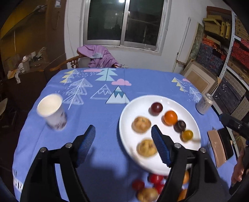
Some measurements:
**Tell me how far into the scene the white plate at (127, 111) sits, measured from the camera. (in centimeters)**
26.5

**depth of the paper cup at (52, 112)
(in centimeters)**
17.5

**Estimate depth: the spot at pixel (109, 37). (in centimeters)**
113.1

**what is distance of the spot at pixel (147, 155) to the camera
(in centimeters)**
17.5

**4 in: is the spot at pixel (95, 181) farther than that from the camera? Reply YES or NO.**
YES

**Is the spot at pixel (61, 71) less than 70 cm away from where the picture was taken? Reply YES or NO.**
YES

